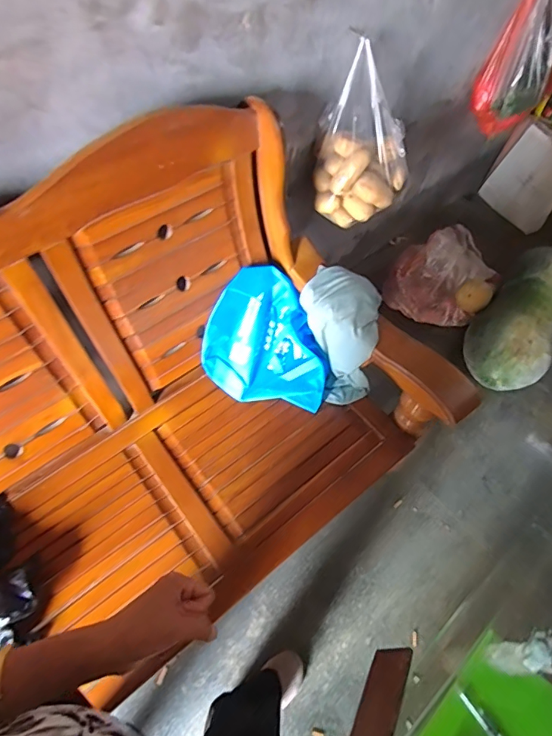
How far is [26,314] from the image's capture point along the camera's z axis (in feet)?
2.989

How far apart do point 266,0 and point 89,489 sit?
1133 mm

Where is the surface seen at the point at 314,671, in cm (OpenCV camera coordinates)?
(10.0, 78.9, 120.4)

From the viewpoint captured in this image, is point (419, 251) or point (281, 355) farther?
point (419, 251)

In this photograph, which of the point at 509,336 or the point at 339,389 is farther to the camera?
the point at 509,336

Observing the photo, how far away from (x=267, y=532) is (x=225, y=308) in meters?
0.558

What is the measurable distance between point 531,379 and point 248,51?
1.238 meters

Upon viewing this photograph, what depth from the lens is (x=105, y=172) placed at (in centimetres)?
82.7

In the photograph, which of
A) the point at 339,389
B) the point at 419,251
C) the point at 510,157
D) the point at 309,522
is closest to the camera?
the point at 309,522

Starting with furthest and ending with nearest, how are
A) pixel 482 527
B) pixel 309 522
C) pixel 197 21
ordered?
pixel 482 527 > pixel 309 522 > pixel 197 21

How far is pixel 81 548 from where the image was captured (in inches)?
41.71

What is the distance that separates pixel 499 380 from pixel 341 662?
0.947 meters

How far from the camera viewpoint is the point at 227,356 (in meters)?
1.243

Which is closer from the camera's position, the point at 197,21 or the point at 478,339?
the point at 197,21

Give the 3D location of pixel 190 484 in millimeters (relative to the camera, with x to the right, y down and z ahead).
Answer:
(-210, 286, 1138)

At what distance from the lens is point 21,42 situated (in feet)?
2.278

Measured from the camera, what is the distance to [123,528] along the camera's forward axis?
108.7 cm

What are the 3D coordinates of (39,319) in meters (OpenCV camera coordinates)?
(-0.479, -0.098, 0.936)

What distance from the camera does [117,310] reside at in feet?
3.401

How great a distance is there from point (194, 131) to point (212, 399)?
65.1 cm

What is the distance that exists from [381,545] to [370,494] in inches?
5.87

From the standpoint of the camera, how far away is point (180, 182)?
0.952 metres

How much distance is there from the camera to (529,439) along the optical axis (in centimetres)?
158.4
